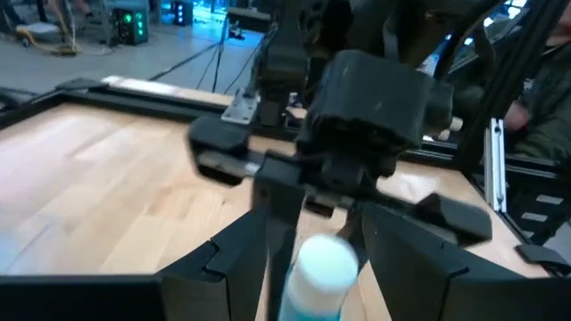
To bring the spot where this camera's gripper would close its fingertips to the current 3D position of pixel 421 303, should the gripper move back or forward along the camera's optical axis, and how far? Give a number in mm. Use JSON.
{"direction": "back", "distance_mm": 42}

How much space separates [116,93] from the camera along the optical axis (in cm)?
53.6

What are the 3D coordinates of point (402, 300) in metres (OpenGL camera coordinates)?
(0.031, -0.037, -0.077)

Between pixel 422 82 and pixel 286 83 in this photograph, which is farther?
pixel 286 83

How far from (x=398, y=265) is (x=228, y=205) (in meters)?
0.287

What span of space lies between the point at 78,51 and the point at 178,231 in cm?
416.1

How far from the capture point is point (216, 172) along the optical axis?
19.9cm

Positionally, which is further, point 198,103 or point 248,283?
point 198,103

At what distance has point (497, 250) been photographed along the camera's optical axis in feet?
1.161

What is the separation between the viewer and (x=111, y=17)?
12.313 feet

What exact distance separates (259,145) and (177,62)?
3729 millimetres

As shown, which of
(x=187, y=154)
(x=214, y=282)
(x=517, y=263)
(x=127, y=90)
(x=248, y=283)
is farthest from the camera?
(x=127, y=90)

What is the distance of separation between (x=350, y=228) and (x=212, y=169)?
0.098 metres

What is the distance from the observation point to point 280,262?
0.149 meters

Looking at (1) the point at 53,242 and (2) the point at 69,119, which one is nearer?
(1) the point at 53,242

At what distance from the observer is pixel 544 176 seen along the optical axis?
52.8 cm

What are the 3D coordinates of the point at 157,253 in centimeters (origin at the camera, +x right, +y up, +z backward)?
(-12.3, -8.5, -27.1)

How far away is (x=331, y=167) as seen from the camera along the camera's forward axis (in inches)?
6.11

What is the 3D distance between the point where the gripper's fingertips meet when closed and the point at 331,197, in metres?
0.063

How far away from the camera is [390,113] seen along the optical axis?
0.408 ft

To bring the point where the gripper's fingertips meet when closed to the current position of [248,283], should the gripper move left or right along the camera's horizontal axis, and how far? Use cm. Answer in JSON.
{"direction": "left", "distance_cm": 2.0}

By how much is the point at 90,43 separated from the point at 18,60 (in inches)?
39.61

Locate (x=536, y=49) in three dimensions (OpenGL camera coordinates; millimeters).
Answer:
(366, 168, -421)

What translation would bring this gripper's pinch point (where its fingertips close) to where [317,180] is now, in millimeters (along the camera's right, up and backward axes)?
(7, 9, -58)

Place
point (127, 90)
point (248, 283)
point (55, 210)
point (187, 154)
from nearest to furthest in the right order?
point (248, 283) < point (55, 210) < point (187, 154) < point (127, 90)

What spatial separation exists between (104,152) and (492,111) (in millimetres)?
600

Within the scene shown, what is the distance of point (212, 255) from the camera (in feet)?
0.219
